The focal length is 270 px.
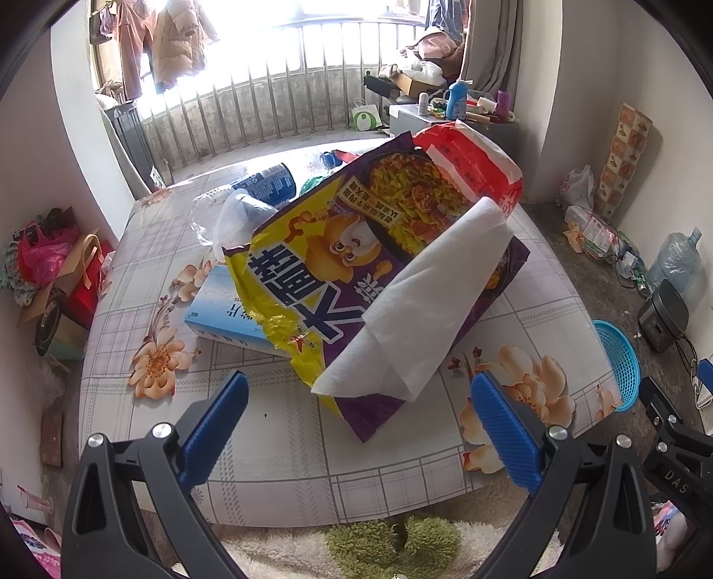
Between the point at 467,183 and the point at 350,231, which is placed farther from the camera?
the point at 467,183

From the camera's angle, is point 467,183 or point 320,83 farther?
point 320,83

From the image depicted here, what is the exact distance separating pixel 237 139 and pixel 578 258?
254.7cm

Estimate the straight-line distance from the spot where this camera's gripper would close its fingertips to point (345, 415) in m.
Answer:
0.06

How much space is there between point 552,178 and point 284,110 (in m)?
2.02

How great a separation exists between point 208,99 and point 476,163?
234.2 cm

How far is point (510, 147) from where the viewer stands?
108.7cm

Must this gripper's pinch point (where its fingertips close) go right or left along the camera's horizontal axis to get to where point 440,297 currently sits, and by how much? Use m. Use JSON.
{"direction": "right", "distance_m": 0.060}

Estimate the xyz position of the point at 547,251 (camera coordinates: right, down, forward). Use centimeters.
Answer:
(25.5, -6.4, 30.0)

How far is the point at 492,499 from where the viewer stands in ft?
0.48

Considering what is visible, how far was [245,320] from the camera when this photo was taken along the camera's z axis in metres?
0.21

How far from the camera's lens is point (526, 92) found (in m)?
0.91

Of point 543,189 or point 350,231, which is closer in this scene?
point 350,231

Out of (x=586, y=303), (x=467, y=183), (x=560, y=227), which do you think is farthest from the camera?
(x=560, y=227)

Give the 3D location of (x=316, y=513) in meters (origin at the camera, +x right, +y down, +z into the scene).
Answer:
(-0.029, 0.149, 0.146)

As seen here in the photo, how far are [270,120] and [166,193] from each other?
6.243 ft

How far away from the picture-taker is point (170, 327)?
250mm

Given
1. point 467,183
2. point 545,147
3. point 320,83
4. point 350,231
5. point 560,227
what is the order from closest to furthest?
1. point 350,231
2. point 467,183
3. point 545,147
4. point 560,227
5. point 320,83

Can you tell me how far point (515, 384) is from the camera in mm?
195

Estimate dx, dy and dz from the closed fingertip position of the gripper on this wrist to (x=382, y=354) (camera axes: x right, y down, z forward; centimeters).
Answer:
(1.7, 0.1, 4.8)

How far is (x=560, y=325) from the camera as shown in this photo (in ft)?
0.75

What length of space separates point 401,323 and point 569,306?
0.718 ft

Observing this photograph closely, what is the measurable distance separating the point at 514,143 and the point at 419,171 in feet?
4.33

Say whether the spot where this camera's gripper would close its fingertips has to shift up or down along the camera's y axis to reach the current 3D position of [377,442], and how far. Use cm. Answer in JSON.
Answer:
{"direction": "down", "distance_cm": 6.8}

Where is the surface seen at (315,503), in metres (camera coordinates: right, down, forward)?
(-0.029, 0.142, 0.151)

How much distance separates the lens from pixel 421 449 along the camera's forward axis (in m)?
0.17

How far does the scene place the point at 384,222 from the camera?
0.728ft
